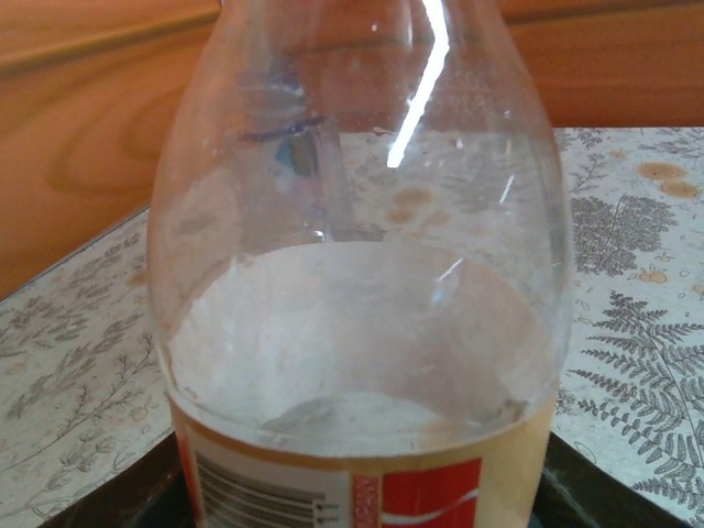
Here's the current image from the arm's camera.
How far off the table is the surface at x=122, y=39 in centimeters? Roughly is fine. 18 centimetres
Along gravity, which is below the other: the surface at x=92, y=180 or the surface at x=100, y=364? the surface at x=100, y=364
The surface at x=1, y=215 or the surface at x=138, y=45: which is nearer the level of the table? the surface at x=1, y=215
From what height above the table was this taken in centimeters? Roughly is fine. 21 centimetres
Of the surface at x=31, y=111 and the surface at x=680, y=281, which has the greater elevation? the surface at x=31, y=111
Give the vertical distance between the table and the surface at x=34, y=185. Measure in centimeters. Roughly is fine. 7 centimetres
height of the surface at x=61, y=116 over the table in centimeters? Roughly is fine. 12 centimetres
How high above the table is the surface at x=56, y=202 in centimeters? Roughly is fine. 4 centimetres
